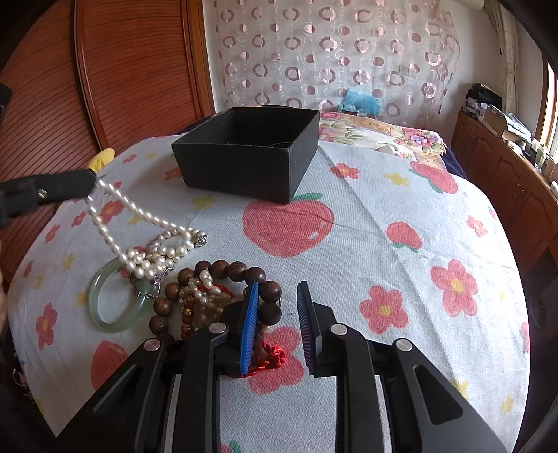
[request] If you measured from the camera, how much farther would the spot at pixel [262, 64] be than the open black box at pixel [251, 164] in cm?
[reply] 138.5 centimeters
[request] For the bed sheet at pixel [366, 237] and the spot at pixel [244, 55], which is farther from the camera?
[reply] the spot at pixel [244, 55]
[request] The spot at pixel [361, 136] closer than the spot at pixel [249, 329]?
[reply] nope
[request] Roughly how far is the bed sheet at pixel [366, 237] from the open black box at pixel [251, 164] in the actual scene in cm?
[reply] 11.5 centimeters
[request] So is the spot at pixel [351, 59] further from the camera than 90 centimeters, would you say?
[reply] yep
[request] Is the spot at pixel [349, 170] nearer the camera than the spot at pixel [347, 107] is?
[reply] yep
